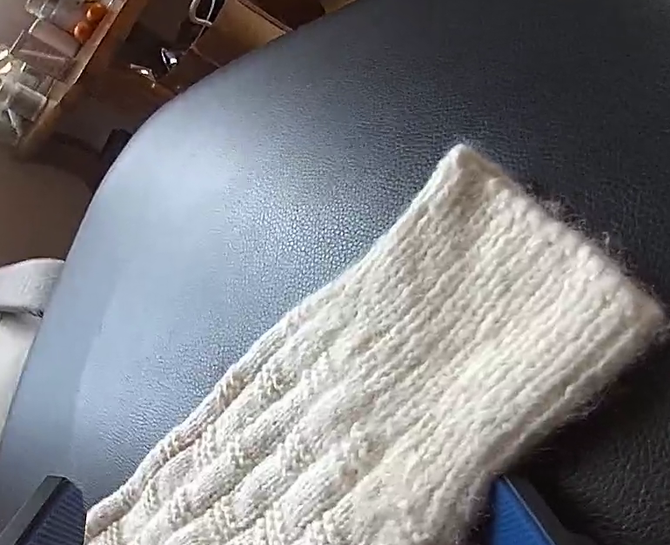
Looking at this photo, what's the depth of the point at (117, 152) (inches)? 48
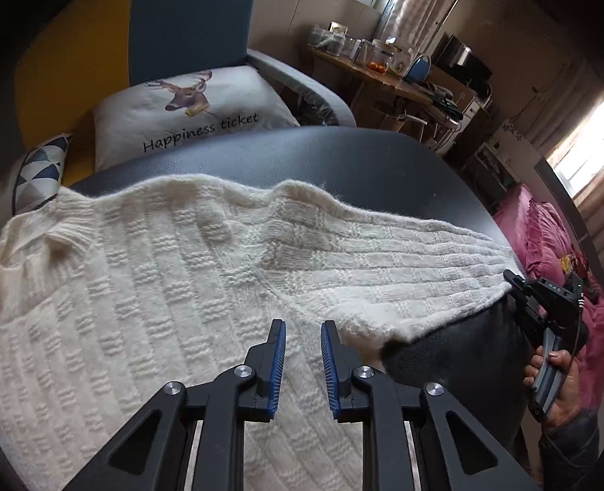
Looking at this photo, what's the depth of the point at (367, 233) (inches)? 8
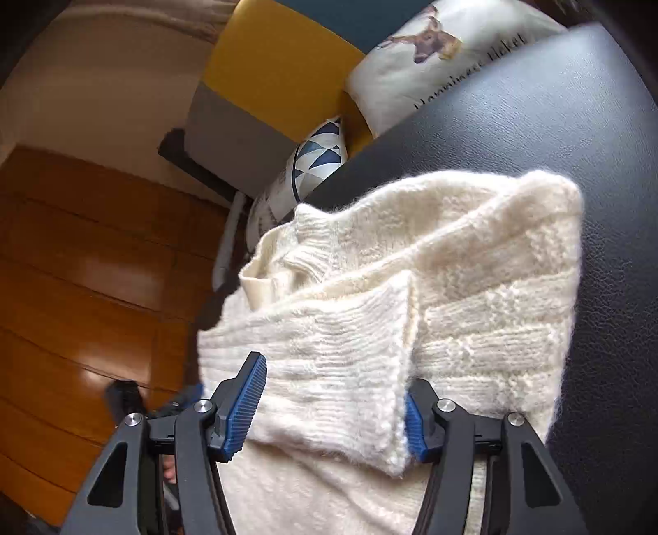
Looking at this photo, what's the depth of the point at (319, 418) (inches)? 5
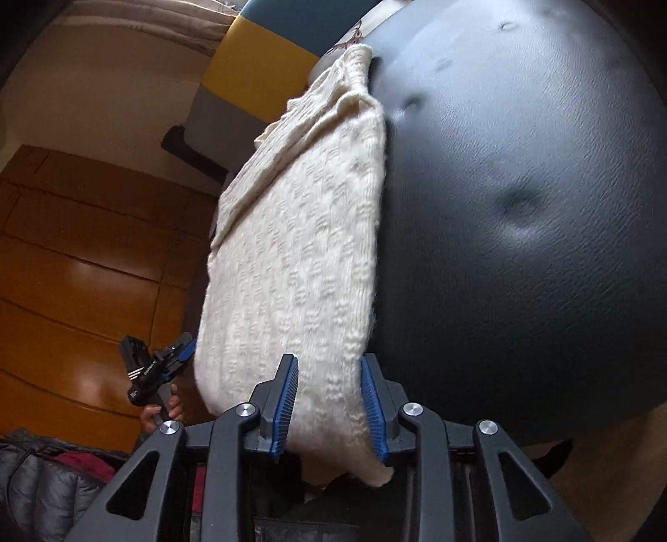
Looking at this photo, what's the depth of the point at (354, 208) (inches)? 7
